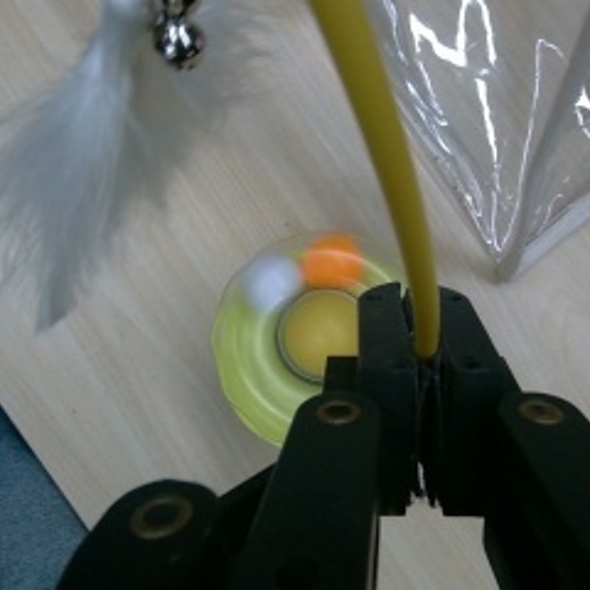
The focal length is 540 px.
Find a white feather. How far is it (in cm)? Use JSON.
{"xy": [97, 148], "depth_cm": 25.7}
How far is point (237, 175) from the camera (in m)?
0.266
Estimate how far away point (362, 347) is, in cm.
8.7
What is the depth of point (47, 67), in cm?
25.6
